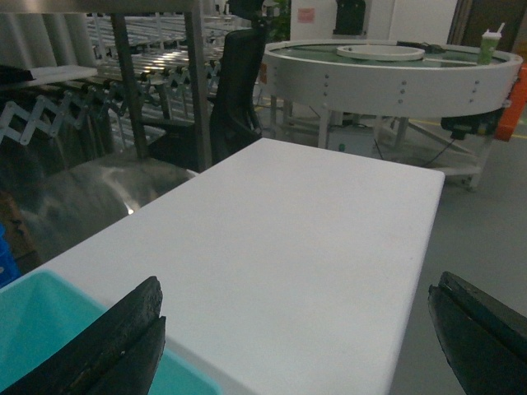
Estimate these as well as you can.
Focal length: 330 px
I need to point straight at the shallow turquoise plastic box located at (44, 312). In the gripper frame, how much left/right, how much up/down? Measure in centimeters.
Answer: Left by 23.3 centimeters / down by 19.0 centimeters
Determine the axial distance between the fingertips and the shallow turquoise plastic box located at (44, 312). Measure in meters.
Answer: Around 0.156 meters
